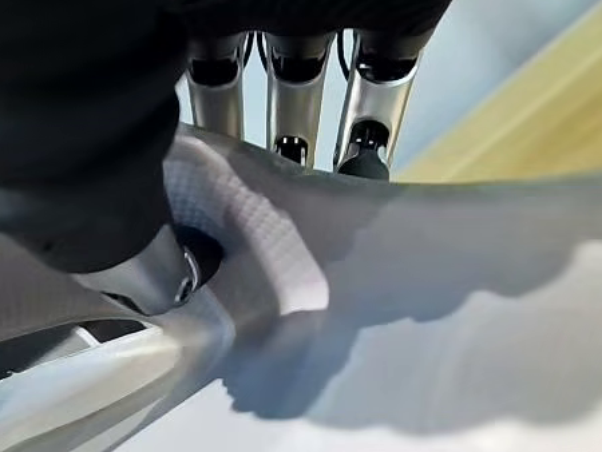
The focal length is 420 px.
Question: Is the point at (x=446, y=352) in excess of 250 mm from the lens? True or false?
Answer: false

Question: Is the point at (x=539, y=441) further away from the camera than the point at (x=515, y=245)? True or false?
Answer: false

Question: Report the point-to-point distance between the point at (x=122, y=437) and the point at (x=515, y=245). Answer in mm. Roughly is fine. Tell me briefly.
Answer: Just about 122 mm.

Question: Depth reading at the point at (x=360, y=393)? Answer in mm. Roughly is fine. Tell me briefly.
Answer: Roughly 108 mm from the viewpoint.

Question: Give me the depth of the point at (x=329, y=289). Answer in mm. Roughly is fine. Tell me briefly.
Answer: Close to 118 mm.

Question: depth from camera for the point at (x=122, y=437)
Answer in mm. Roughly is fine. Tell me briefly.
Answer: 109 mm.

Question: what depth is the point at (x=470, y=249) at
Answer in mm. Roughly is fine. Tell me briefly.
Answer: 122 mm or so.

